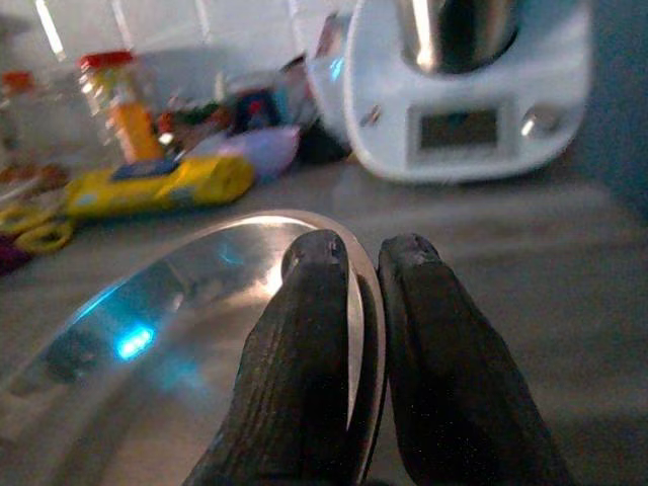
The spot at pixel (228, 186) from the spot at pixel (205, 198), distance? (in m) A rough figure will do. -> Close to 0.03 m.
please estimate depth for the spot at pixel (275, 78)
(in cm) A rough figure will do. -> Looks like 75 cm.
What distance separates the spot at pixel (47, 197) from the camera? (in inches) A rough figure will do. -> Maybe 22 in.
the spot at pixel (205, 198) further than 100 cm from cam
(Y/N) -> N
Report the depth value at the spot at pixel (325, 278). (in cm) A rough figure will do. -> 8 cm, roughly.
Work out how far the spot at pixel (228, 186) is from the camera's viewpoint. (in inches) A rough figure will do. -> 21 in, roughly.
